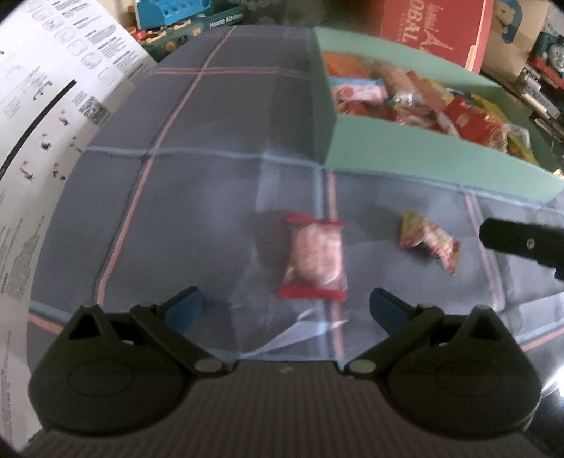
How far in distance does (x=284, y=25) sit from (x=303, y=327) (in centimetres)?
104.0

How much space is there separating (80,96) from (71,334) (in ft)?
1.295

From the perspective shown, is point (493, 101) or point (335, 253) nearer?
point (335, 253)

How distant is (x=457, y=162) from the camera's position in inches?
8.32

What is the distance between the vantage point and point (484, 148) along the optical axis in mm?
190

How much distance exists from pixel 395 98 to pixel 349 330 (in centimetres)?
26.4

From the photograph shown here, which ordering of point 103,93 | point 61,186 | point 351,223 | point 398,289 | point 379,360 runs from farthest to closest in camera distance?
point 103,93
point 61,186
point 351,223
point 398,289
point 379,360

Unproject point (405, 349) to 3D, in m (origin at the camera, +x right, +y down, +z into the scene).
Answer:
(0.036, 0.036, 0.065)

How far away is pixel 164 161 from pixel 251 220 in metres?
0.103

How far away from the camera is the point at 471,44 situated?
439 mm

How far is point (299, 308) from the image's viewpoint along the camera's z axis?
6.45 inches

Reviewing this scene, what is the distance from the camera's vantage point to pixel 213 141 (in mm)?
235

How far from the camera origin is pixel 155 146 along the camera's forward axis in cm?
22.7

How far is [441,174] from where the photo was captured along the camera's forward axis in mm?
229

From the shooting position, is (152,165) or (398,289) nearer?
(398,289)

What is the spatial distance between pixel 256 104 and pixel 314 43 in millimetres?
127

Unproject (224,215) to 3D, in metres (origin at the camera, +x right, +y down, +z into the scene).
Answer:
(-0.045, -0.008, 0.195)

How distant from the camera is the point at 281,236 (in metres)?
0.190

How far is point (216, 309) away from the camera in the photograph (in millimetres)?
159

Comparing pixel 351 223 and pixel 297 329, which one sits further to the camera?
pixel 351 223

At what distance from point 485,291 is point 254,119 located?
28.1 cm

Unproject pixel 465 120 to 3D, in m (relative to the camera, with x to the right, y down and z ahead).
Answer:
(0.225, -0.132, 0.250)

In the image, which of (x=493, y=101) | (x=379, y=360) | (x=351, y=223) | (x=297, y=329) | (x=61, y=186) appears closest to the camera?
(x=379, y=360)
